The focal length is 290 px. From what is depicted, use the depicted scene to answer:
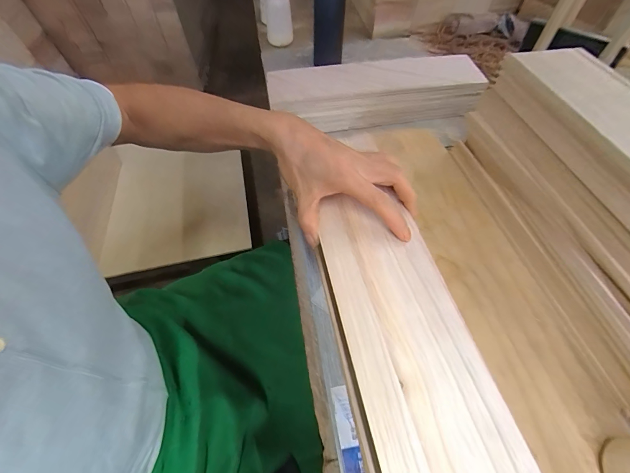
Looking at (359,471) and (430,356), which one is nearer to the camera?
(430,356)

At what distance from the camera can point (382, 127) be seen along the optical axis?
55.6 cm

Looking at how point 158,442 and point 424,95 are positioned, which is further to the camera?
point 424,95

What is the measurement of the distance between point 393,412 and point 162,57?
6.206 ft

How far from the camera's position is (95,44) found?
142.7 centimetres

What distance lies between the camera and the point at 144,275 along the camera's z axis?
0.653m

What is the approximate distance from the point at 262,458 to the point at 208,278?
0.860 ft

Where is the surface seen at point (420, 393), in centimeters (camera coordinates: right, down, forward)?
(7.4, 11.0, 20.2)

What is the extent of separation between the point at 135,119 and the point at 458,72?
1.704 ft

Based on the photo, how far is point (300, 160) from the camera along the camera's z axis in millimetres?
271

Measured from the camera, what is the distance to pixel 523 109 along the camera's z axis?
355 millimetres

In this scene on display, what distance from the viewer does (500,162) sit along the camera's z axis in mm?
379

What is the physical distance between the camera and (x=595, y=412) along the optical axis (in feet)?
0.928

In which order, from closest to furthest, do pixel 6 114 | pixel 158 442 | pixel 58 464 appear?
pixel 58 464
pixel 6 114
pixel 158 442

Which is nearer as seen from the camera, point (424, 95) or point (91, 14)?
point (424, 95)

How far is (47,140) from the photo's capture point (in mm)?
255

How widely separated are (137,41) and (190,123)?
1.609m

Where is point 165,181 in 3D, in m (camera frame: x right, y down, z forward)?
(-0.401, -0.148, 0.769)

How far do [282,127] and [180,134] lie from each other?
134 mm

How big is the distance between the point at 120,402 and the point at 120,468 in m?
0.044

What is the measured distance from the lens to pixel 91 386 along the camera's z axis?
206 millimetres

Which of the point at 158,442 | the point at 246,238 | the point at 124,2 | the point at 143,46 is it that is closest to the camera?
the point at 158,442

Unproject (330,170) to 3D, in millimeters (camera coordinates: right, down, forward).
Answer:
(14, -60, 260)
